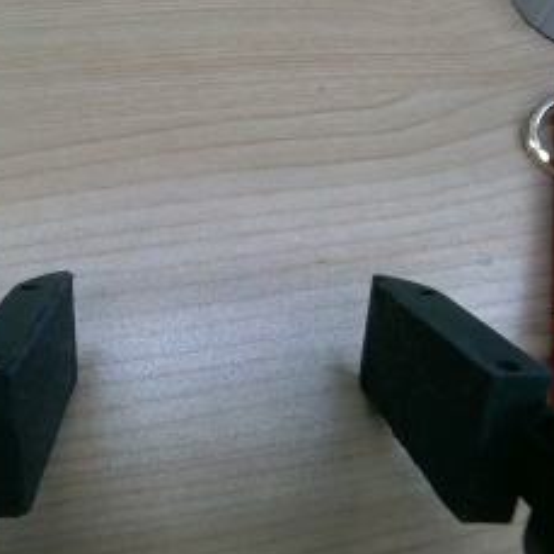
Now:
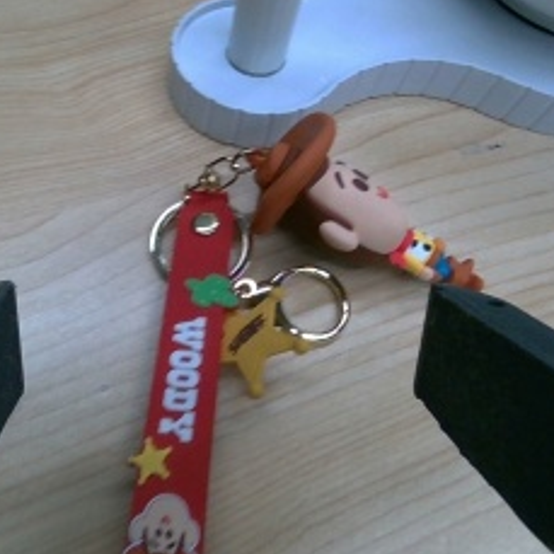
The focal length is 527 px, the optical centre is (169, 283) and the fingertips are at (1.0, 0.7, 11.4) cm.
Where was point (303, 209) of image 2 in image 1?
out of view
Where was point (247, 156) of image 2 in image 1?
out of view
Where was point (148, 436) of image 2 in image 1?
out of view
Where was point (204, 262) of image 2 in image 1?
out of view
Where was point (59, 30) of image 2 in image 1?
out of view
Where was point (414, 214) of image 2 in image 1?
out of view
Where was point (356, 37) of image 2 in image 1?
out of view
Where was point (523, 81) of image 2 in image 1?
out of view
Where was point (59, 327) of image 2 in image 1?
[426, 195]
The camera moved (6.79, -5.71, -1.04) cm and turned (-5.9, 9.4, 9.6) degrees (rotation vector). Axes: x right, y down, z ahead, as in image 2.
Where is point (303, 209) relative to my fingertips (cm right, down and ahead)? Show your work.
In image 1: out of view, so can't triangulate
Estimated depth ≈ 14.7 cm
Right of the camera = (x - centre x) · depth / focal length = (303 - 169) · 14.7 / 527 = 3.7 cm
Down from the camera = (y - centre y) · depth / focal length = (209 - 283) · 14.7 / 527 = -2.1 cm
Offset = (right, down, depth) - fingertips = (3.7, -2.1, 14.7) - (1.0, 0.7, 11.4) = (2.7, -2.8, 3.3) cm
Between the fingers? no
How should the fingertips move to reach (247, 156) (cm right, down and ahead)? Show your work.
In image 1: out of view, so can't triangulate
Estimated depth ≈ 14.8 cm
Right of the camera = (x - centre x) · depth / focal length = (247 - 169) · 14.8 / 527 = 2.2 cm
Down from the camera = (y - centre y) · depth / focal length = (156 - 283) · 14.8 / 527 = -3.6 cm
Offset = (right, down, depth) - fingertips = (2.2, -3.6, 14.8) - (1.0, 0.7, 11.4) = (1.2, -4.3, 3.4) cm
Between the fingers? no
